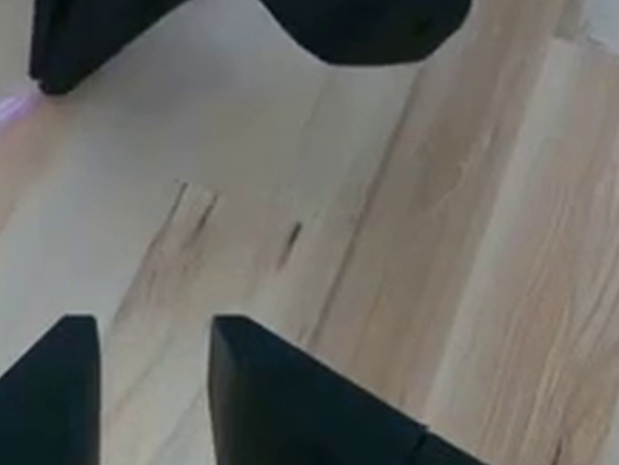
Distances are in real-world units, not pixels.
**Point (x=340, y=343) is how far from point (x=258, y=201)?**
About 5.2 cm.

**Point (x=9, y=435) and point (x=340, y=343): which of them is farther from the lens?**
Point (x=340, y=343).

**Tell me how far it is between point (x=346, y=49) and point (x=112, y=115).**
About 10.1 cm.

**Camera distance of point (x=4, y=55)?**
About 31.3 cm.

